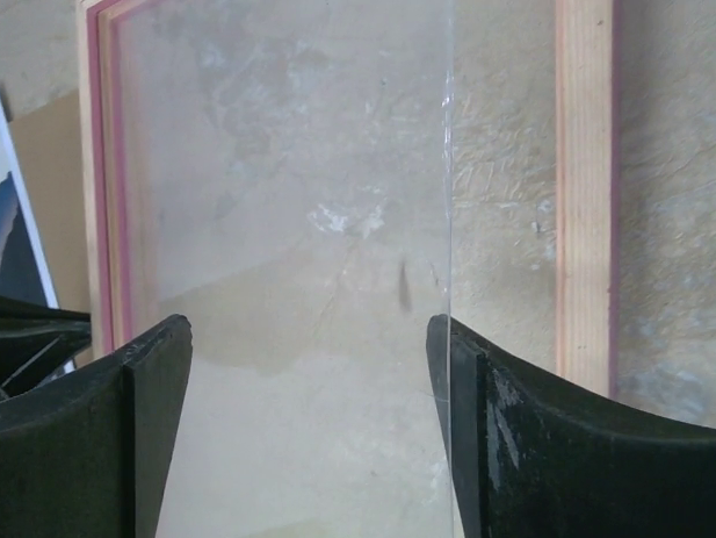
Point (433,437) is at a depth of 9.4 inches.
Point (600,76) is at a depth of 7.6 inches.
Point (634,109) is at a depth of 7.4 inches.
